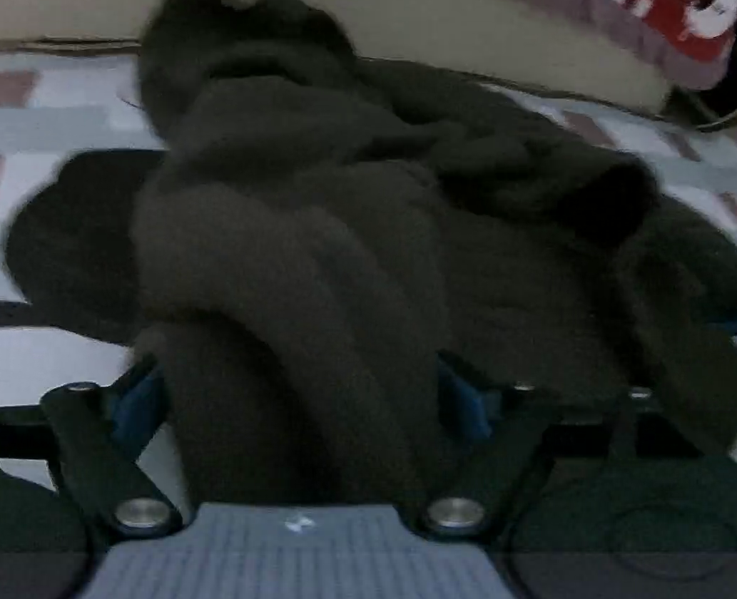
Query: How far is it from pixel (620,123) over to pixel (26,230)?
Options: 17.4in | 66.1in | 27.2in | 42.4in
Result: 27.2in
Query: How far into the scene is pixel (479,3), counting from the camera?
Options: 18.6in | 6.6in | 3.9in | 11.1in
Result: 18.6in
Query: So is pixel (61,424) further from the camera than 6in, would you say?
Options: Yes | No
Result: No
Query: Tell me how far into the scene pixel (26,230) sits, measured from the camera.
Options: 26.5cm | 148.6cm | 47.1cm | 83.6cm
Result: 26.5cm
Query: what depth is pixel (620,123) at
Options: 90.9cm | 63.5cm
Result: 63.5cm
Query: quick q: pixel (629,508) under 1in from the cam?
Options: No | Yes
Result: No
